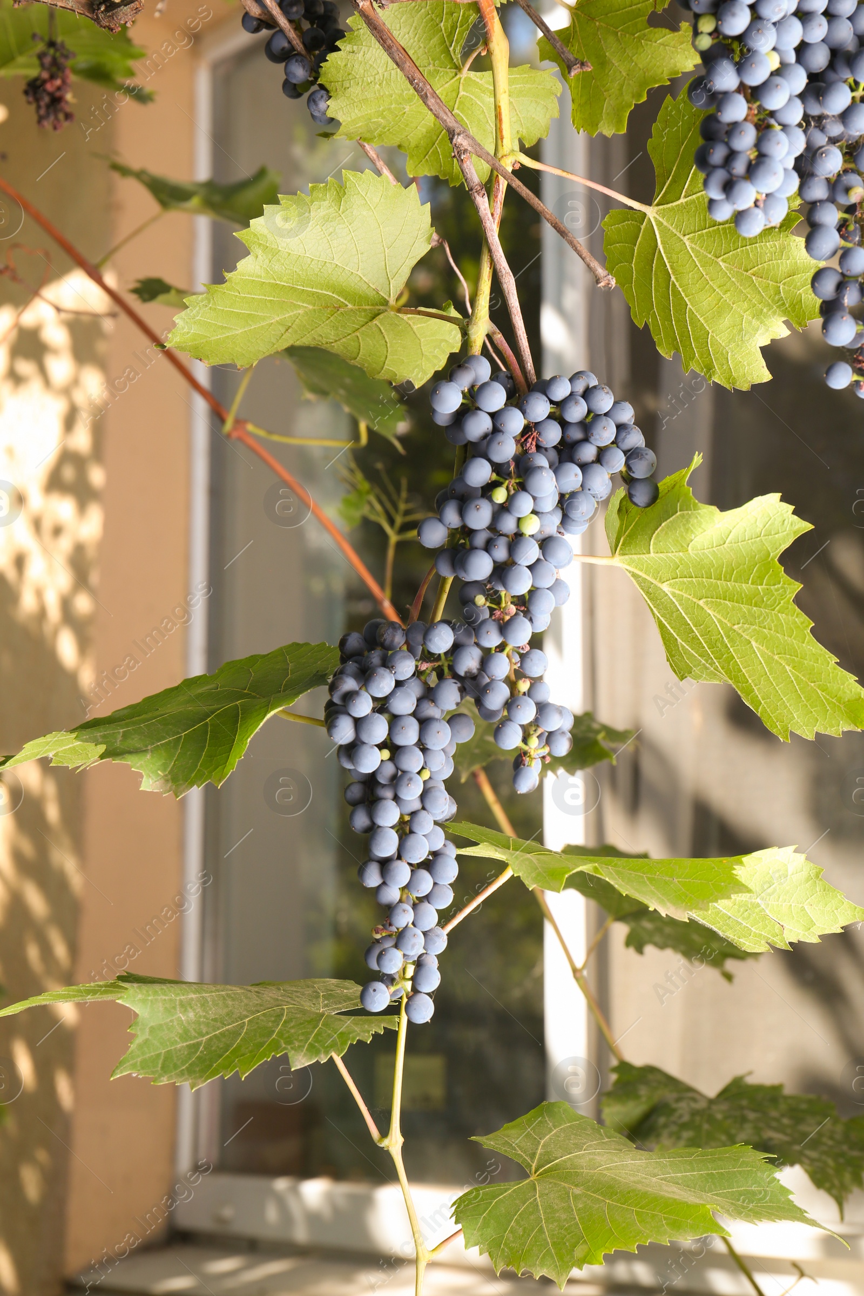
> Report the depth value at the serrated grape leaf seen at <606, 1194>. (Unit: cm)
51.5 centimeters
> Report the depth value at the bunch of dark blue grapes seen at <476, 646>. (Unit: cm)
49.3 centimeters
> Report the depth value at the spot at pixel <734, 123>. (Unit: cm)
41.3 centimeters
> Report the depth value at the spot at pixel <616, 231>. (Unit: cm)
52.1 centimeters
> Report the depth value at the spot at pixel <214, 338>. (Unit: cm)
48.0 centimeters
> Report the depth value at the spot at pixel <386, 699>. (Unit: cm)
49.6 centimeters
